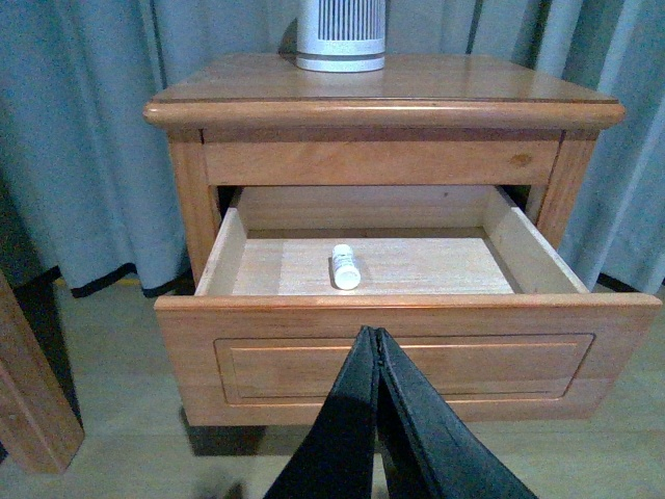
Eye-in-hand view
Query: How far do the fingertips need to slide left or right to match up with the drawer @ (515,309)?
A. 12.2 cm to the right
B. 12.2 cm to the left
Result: A
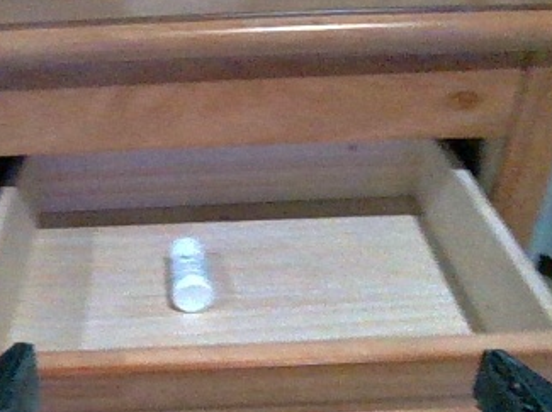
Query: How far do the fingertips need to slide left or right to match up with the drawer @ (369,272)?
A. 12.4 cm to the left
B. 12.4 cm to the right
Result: B
